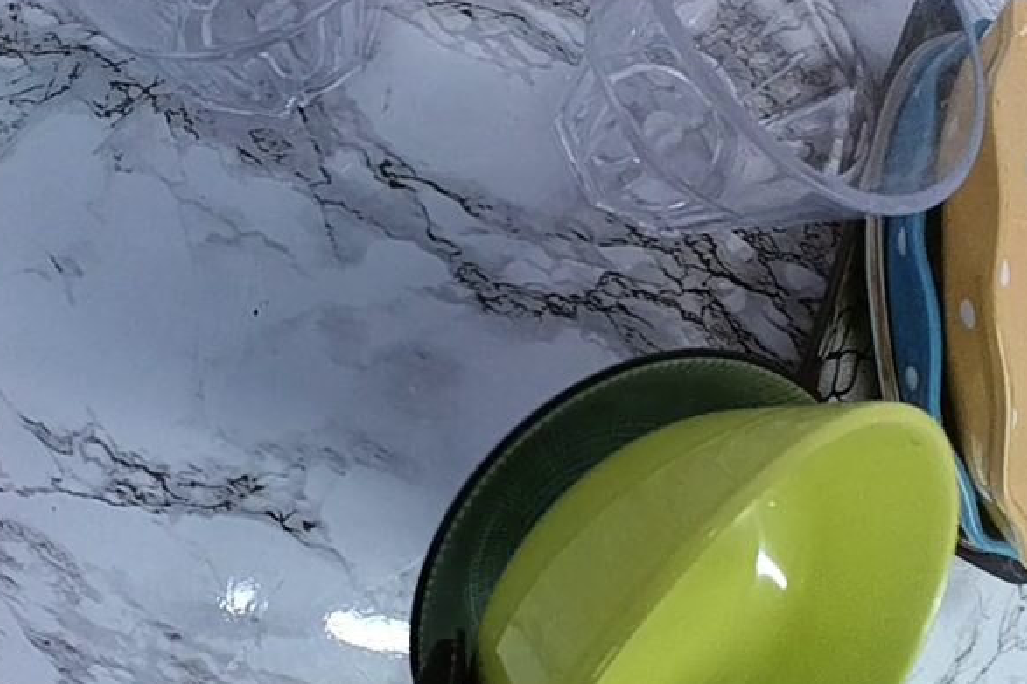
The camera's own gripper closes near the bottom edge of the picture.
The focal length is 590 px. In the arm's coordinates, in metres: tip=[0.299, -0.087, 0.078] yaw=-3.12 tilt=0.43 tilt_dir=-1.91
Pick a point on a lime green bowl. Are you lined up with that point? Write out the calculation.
Lime green bowl: pixel (730, 590)
Spot straight below the gripper: (496, 664)
Error right in the image ≈ 0.061 m
Error up in the image ≈ -0.004 m
Image right, in the arm's axes = (cos(yaw), sin(yaw)) = (cos(-3.12), sin(-3.12)) = (-1.000, -0.022)
Image up, in the arm's axes = (-sin(yaw), cos(yaw)) = (0.022, -1.000)
Move = error right × image right + error up × image up = 0.061 × (-1.000, -0.022) + (-0.004) × (0.022, -1.000) = (-0.061, 0.003) m
Goal = tip + move = (0.299, -0.087) + (-0.061, 0.003) = (0.238, -0.084) m
Distance to move = √((-0.061)² + 0.003²) = 0.061 m
Lined up (within 0.02 m)? 0.061 ≥ 0.02, so no
